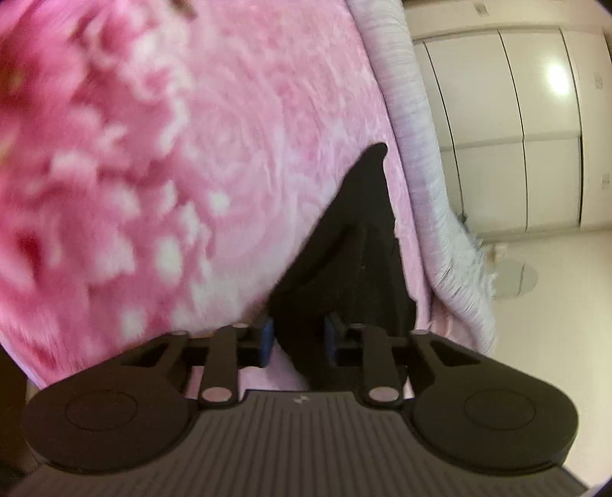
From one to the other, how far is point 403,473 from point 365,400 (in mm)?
23

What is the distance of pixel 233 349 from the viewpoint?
0.273 ft

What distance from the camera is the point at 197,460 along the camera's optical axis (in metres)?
0.038

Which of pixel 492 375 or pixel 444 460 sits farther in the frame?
pixel 492 375

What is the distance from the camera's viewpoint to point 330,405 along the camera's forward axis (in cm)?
5.8

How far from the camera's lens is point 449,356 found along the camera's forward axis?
0.253 feet

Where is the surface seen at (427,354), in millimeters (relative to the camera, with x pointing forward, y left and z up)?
(75, -38, -33)

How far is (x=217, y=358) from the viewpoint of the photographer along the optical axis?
0.077 m

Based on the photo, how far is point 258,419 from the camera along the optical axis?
52mm

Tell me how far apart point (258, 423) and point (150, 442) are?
24 mm

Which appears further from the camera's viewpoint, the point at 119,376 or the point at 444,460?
the point at 119,376

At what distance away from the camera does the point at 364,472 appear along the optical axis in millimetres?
37

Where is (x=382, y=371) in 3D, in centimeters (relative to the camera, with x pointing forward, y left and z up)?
(7.0, -2.2, -3.5)

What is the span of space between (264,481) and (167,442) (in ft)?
0.069

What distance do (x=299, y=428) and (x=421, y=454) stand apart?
26 mm

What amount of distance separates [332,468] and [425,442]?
0.020 m

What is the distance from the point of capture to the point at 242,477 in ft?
0.118

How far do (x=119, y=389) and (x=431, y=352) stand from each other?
0.294ft

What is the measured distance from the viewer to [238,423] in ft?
0.166

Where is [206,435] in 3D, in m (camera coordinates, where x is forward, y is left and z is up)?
(0.046, 0.019, -0.039)
